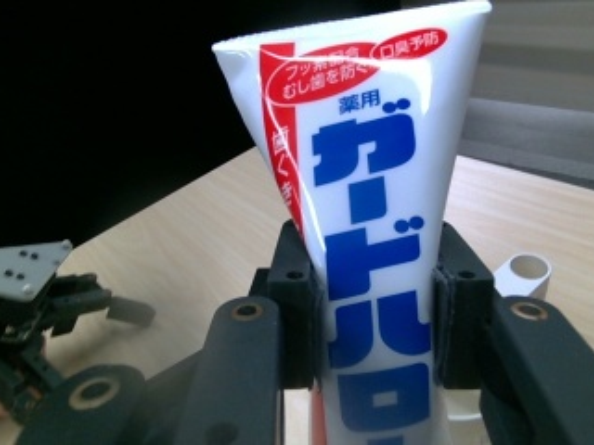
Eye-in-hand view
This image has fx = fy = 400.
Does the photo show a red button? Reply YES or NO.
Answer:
NO
What's the depth of the surface at (x=353, y=241) in this frame (centimeters)?
Answer:
approximately 8 centimetres
